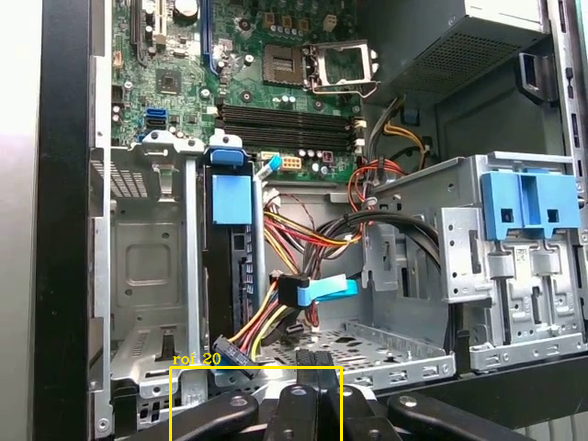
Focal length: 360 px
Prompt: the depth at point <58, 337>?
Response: Maybe 14.5 cm.

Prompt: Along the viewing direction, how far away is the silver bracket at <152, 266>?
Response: It's roughly 31.8 cm from the lens.

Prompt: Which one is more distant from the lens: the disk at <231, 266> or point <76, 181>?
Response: The disk at <231, 266> is the farther one.

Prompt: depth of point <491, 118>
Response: Its depth is about 35.6 cm.

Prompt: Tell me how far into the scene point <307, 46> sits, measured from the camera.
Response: 37.2 cm.

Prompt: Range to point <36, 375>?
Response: Estimated at 14.2 cm.

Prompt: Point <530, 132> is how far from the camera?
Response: It's roughly 31.5 cm from the lens.

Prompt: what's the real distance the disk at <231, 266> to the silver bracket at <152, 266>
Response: Close to 15.6 cm.

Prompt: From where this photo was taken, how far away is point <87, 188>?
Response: Looks like 15.5 cm.

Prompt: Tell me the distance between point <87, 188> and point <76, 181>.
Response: Just about 0.5 cm.

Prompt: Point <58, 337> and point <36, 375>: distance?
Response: I'd say 1.6 cm.

